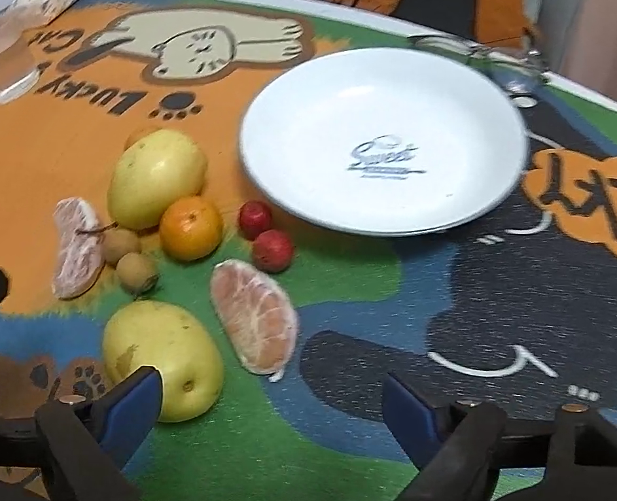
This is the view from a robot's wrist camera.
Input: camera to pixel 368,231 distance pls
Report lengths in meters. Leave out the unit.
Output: 0.278
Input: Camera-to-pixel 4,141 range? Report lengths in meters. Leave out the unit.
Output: 0.460
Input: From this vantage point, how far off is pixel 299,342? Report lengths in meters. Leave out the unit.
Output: 0.284
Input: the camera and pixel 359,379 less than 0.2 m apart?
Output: No
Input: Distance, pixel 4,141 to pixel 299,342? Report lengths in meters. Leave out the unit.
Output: 0.416
